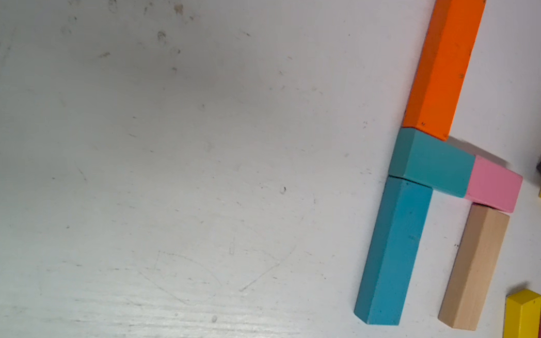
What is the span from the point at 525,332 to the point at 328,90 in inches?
10.65

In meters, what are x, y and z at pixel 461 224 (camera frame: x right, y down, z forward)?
(0.145, 0.039, 0.251)

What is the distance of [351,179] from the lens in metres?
0.210

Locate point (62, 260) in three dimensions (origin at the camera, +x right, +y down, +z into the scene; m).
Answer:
(-0.092, 0.039, 0.158)

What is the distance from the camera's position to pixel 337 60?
19.9cm

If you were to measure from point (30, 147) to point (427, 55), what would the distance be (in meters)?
0.216

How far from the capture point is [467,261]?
24.6 centimetres

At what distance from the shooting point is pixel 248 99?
0.182 meters

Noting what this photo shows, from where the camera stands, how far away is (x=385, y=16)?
0.208 metres

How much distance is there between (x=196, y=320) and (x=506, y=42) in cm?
27.6

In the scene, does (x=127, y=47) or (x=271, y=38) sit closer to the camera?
(x=127, y=47)

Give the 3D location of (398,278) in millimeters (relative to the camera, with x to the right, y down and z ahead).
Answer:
(84, 68, 217)

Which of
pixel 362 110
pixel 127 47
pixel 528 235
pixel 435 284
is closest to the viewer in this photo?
pixel 127 47

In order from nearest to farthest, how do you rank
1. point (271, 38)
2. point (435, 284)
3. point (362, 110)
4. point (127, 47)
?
point (127, 47) < point (271, 38) < point (362, 110) < point (435, 284)

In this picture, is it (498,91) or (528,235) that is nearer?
(498,91)

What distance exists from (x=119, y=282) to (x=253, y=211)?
72 millimetres

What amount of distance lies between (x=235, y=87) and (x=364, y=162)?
3.52 inches

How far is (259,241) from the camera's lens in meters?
0.191

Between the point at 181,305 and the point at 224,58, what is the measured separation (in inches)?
4.69

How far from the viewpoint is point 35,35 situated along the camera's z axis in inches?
5.86

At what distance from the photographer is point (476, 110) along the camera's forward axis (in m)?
0.245

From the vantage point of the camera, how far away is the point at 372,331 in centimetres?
22.9

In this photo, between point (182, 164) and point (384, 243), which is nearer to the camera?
point (182, 164)
